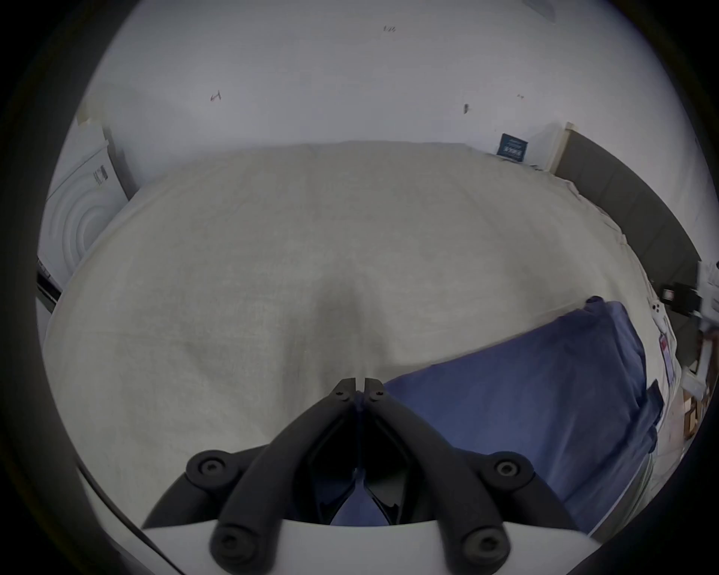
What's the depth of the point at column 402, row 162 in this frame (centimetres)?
About 48.8 cm
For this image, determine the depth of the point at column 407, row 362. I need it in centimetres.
About 19.0 cm
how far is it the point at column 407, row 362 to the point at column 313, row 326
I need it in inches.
About 3.9 in
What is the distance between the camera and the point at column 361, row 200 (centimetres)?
About 34.9 cm
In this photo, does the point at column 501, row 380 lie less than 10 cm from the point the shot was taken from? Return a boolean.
False
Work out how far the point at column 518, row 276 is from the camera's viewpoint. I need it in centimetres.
About 26.0 cm
